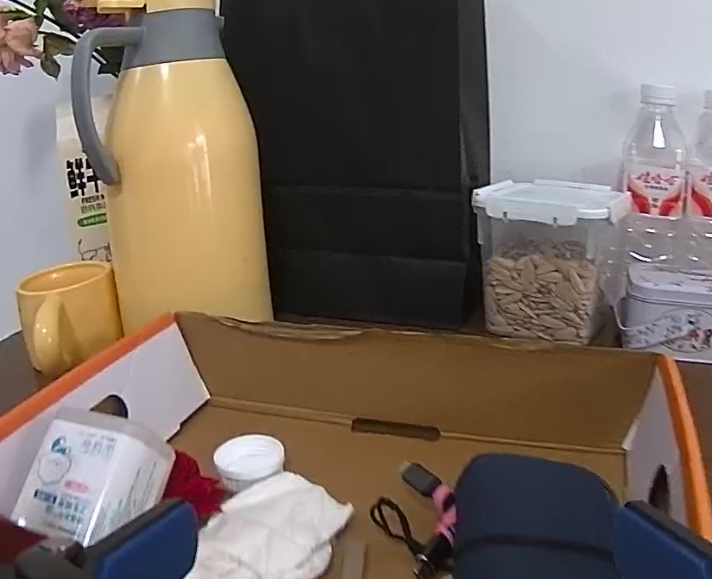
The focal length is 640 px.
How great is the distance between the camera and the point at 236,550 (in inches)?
10.89

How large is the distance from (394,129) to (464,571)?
0.408 metres

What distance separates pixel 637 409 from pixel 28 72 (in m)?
0.919

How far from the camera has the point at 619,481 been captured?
0.331m

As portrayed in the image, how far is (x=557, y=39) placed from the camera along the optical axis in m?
0.572

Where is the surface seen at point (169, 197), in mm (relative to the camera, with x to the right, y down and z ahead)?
(-148, -75, 492)

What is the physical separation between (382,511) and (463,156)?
32.3 cm

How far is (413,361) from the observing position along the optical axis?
0.388m

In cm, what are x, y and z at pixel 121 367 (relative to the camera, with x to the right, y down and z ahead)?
(-14.7, 4.6, 38.1)

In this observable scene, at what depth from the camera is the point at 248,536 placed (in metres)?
0.288

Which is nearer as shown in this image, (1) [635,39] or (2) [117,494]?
(2) [117,494]

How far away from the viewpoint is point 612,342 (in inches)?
20.76

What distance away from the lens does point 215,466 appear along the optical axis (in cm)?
35.4

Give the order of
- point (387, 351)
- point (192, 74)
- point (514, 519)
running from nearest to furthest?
point (514, 519) → point (387, 351) → point (192, 74)

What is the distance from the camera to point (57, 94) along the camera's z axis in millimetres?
830

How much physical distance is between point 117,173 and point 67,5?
20.3 centimetres

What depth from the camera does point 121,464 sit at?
261 millimetres

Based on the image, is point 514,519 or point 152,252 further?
point 152,252

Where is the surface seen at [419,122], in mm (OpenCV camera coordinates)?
(52, -144, 535)

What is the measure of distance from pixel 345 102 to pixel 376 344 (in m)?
0.266

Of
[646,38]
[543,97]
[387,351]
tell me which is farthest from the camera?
[543,97]

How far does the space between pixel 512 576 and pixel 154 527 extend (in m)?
0.151

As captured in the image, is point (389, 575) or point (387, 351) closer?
point (389, 575)
